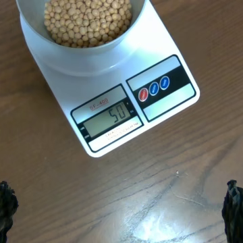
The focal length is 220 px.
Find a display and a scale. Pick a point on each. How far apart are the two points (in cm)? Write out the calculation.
Display: pixel (109, 116), depth: about 25.0 cm
Scale: pixel (163, 40), depth: about 25.5 cm
Gap across the image: about 10.8 cm
Depth gap = 25.5 - 25.0 = 0.5 cm
Distance = sqrt(gap across the image^2 + depth gap^2) = sqrt(10.8^2 + 0.5^2) = 10.8 cm
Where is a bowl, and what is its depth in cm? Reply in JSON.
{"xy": [86, 27], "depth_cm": 22.2}
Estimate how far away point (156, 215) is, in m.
0.26
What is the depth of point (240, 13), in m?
0.28
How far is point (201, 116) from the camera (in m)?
0.27
